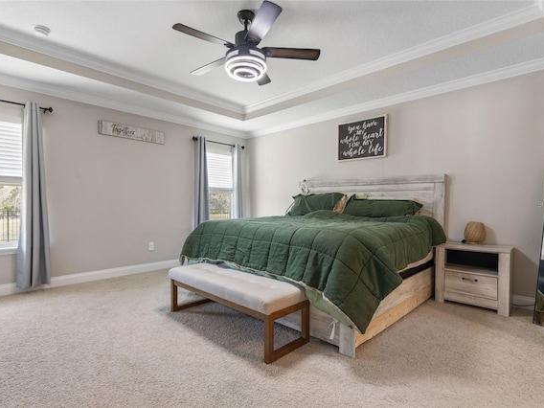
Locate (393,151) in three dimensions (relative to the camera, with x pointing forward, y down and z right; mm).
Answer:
(3864, -675, 1560)

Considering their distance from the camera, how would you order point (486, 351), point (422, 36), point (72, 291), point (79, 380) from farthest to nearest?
point (72, 291) → point (422, 36) → point (486, 351) → point (79, 380)

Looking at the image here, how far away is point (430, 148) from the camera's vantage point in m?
3.56

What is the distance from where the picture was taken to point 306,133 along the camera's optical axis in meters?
4.83

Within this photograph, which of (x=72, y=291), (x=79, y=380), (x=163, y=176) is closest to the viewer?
(x=79, y=380)

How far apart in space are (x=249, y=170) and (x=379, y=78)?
3007mm

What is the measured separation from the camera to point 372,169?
406 centimetres

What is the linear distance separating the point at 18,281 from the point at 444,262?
4.53 metres

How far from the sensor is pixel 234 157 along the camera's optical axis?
17.9 feet

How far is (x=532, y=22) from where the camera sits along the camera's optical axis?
8.00ft

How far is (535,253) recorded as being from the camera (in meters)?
2.88

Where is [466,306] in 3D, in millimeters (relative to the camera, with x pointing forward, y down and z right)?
(2903, 992, 1876)

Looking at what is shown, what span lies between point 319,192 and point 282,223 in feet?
6.41

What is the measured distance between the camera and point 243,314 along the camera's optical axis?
2.65 meters

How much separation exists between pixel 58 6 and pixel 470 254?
4.44m

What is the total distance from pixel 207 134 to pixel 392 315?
156 inches

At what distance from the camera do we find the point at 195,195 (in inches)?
186

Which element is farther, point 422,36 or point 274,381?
point 422,36

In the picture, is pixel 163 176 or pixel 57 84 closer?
pixel 57 84

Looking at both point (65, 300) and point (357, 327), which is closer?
point (357, 327)

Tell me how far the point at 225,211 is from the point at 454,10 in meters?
4.15

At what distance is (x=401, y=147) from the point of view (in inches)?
149

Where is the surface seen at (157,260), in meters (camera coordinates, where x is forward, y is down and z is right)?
(4.41, 0.84, -1.72)
